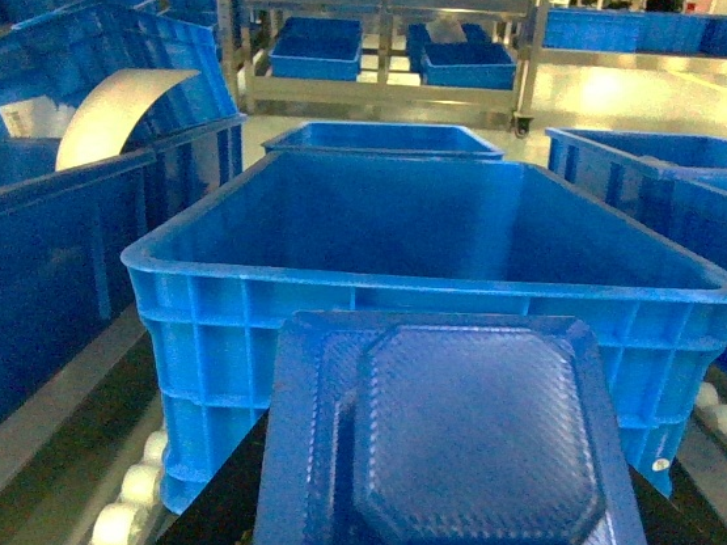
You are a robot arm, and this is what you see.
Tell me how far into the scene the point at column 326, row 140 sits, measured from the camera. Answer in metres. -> Depth: 1.055 metres.
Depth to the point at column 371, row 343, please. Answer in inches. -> Close to 2.5 inches.
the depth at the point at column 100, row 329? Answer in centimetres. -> Looks like 53.4 centimetres.
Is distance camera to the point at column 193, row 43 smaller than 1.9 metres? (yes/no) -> yes
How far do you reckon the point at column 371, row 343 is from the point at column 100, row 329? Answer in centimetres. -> About 54.1 centimetres.
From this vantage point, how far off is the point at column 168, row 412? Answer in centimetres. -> About 28.9 centimetres.
